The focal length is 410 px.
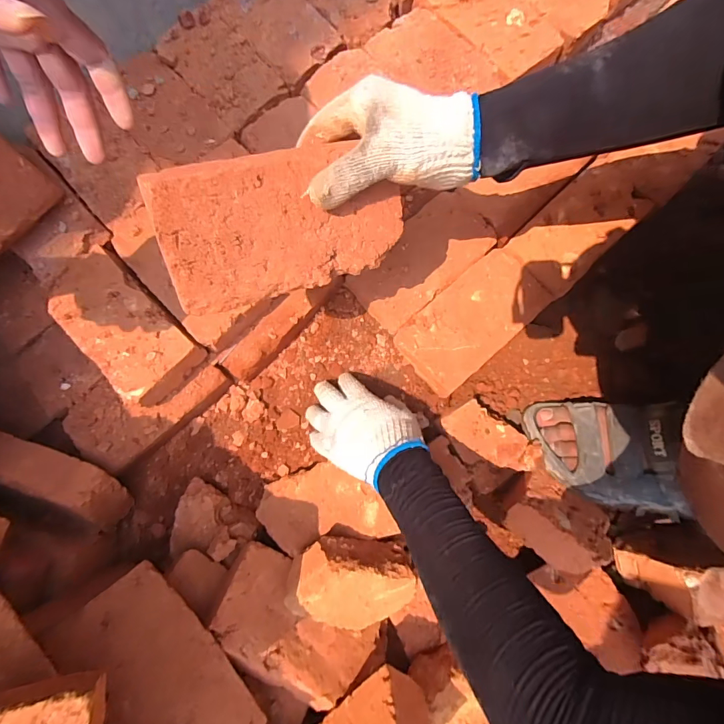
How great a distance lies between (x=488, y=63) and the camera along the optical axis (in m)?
0.572

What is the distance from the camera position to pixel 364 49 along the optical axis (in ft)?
1.935

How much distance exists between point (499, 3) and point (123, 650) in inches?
35.13

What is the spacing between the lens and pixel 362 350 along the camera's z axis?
23.44 inches

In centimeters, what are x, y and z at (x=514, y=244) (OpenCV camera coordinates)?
(20.9, -16.1, 56.3)

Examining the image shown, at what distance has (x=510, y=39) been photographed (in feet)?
1.912

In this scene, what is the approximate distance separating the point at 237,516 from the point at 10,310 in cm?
43.5

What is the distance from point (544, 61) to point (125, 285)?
65.3 cm

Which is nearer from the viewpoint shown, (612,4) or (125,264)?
(125,264)

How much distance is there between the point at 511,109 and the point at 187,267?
270 mm

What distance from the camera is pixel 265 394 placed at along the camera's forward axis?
1.909 feet

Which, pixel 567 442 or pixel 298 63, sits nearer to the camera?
pixel 567 442

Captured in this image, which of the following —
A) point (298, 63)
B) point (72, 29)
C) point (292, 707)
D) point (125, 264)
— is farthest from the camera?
point (298, 63)

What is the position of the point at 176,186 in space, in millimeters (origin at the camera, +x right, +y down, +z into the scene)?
(-129, -122, 286)

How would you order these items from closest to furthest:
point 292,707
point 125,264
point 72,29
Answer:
point 72,29 < point 292,707 < point 125,264

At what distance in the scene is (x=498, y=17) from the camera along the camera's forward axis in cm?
58.9

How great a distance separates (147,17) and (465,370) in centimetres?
65.2

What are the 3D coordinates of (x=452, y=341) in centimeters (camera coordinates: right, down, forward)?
(11.6, -2.6, 53.0)

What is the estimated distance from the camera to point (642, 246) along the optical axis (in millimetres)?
654

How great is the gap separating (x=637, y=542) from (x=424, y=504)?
0.998ft

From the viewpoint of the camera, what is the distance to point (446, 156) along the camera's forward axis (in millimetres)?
320

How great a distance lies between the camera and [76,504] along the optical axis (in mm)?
464
